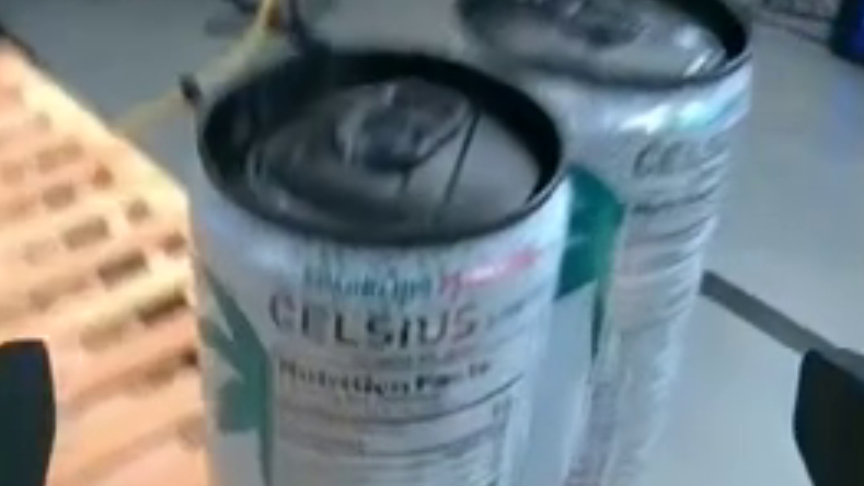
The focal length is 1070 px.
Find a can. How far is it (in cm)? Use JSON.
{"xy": [379, 201], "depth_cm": 14.7}
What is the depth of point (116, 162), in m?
0.433
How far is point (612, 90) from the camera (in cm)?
17.6
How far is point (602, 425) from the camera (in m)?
0.212
